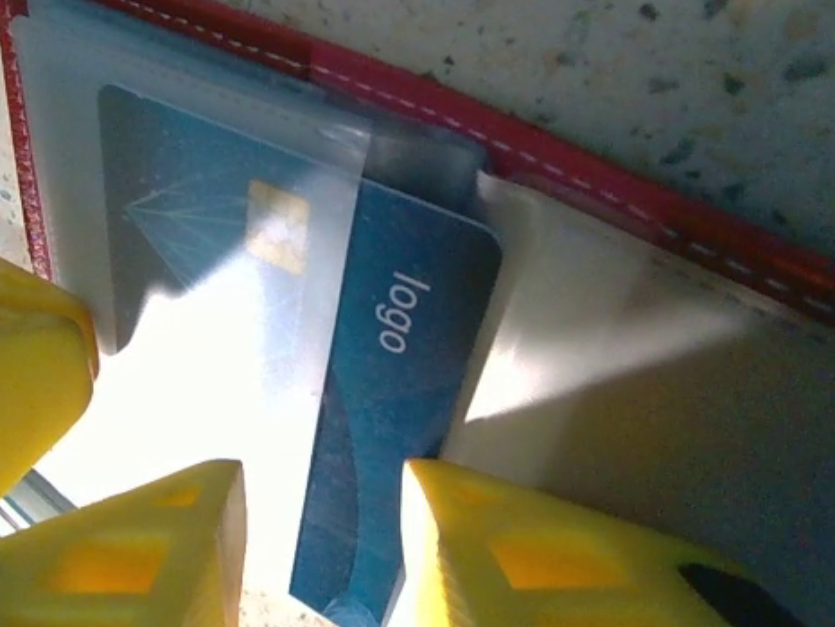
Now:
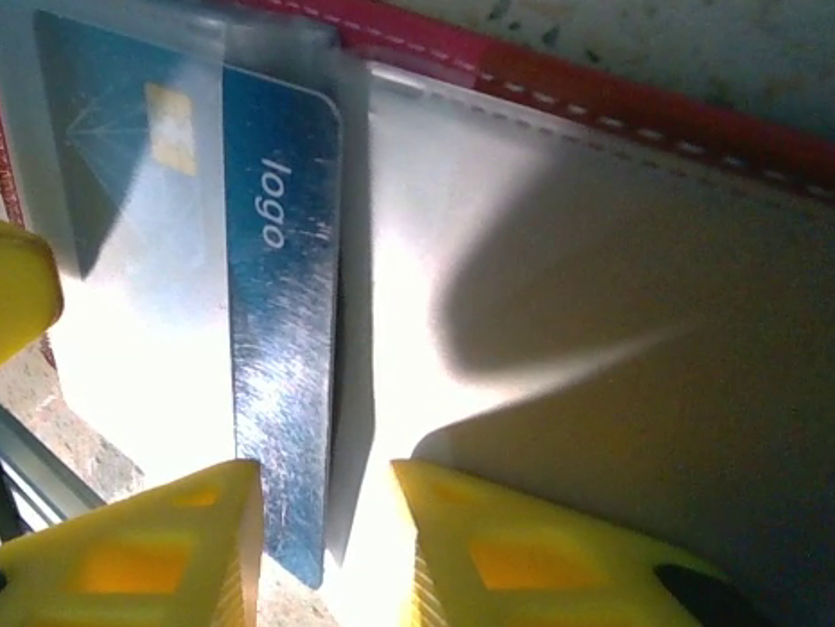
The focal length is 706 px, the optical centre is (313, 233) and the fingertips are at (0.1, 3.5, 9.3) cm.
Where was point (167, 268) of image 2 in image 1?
[240, 347]
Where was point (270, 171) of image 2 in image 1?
[402, 285]
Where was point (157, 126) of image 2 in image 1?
[258, 222]
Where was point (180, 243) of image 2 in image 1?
[267, 330]
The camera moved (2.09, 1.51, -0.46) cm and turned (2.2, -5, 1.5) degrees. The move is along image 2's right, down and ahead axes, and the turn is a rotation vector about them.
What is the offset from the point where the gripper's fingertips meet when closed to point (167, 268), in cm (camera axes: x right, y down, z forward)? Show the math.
Same point in image 1: (240, 347)
Lens distortion: small
Without the rotation = (240, 347) rotated by (-2.2, 5, -1.5) degrees = (305, 375)
Parallax in x = 305 - 167 = 138 px
Pixels from centre = 305 - 313 = -8 px
Depth = (focal length * move right - pixels from centre * move ahead) / parallax = (706 * 2.09 - (-8) * (-0.46)) / 138 = (1475.54 - 3.68) / 138 = 1471.86 / 138 = 10.7 cm
Right of the camera = (x - centre x) * depth / focal length = (167 - 313) * 10.7 / 706 = -2.2 cm
Down from the camera = (y - centre y) * depth / focal length = (268 - 233) * 10.7 / 706 = 0.5 cm
Offset = (right, down, depth) - fingertips = (-2.2, 0.5, 10.7) - (0.1, 3.5, 9.3) = (-2.3, -3.0, 1.4) cm
Between the fingers? no
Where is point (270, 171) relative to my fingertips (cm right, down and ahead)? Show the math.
Same point in image 1: (402, 285)
Lens distortion: small
Without the rotation = (402, 285) rotated by (-2.2, 5, -1.5) degrees = (468, 310)
Parallax in x = 468 - 270 = 198 px
Pixels from centre = 468 - 313 = 155 px
Depth = (focal length * move right - pixels from centre * move ahead) / parallax = (706 * 2.09 - 155 * (-0.46)) / 198 = (1475.54 - (-71.3)) / 198 = 1546.84 / 198 = 7.8 cm
Right of the camera = (x - centre x) * depth / focal length = (270 - 313) * 7.8 / 706 = -0.5 cm
Down from the camera = (y - centre y) * depth / focal length = (171 - 233) * 7.8 / 706 = -0.7 cm
Offset = (right, down, depth) - fingertips = (-0.5, -0.7, 7.8) - (0.1, 3.5, 9.3) = (-0.6, -4.2, -1.5) cm
Between the fingers? no
